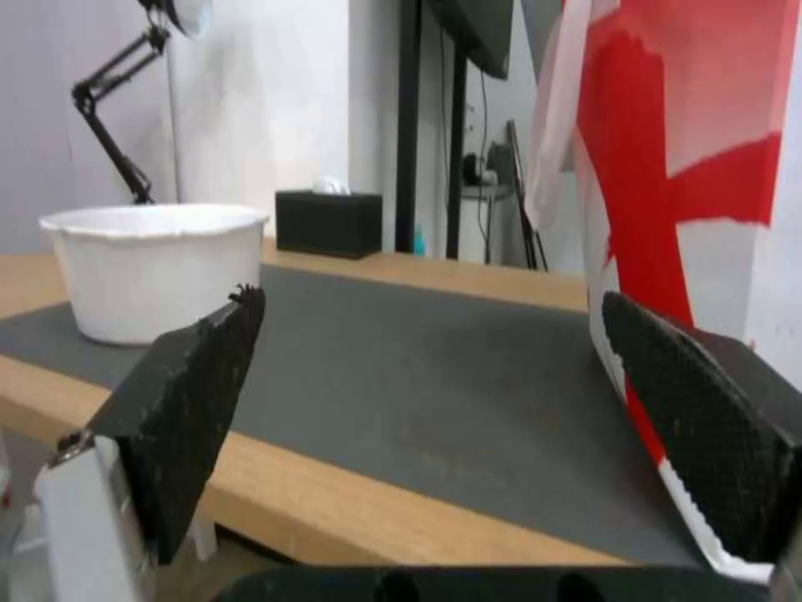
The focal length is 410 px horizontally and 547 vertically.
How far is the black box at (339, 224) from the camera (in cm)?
87.8
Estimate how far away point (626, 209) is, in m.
0.260
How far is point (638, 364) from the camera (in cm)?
10.8
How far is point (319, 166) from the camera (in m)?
0.978
